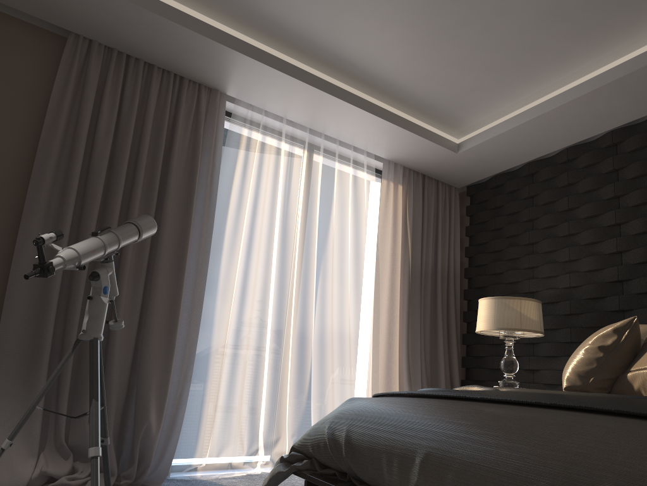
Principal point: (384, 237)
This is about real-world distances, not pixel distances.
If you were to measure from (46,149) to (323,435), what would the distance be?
2231mm

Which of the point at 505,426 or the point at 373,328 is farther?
the point at 373,328

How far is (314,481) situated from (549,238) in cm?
281

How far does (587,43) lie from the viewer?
132 inches

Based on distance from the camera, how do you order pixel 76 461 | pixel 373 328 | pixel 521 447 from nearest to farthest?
pixel 521 447 < pixel 76 461 < pixel 373 328

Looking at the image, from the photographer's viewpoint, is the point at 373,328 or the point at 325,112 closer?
the point at 325,112

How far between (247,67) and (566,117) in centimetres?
218

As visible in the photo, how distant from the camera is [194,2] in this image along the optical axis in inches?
127

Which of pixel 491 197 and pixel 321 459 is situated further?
pixel 491 197

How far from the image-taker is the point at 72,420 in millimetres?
2906

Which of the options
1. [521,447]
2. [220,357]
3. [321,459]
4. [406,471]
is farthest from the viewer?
[220,357]

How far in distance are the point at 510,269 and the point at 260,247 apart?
82.0 inches

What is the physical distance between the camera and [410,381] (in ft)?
14.6

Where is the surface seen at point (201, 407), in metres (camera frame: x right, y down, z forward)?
(-1.14, 1.06, 3.47)

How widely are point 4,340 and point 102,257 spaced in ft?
2.53

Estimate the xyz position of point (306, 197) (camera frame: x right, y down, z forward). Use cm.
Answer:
(-60, -31, 428)

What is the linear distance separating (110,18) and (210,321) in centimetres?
187

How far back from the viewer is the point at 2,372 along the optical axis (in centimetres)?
276

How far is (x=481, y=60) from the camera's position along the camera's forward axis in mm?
3591

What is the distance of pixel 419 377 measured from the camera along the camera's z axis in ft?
15.0

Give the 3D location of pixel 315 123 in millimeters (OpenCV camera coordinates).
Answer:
(-525, -866, 4236)

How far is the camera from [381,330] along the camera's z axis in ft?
14.8

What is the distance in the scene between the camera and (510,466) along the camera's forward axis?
1.42 metres
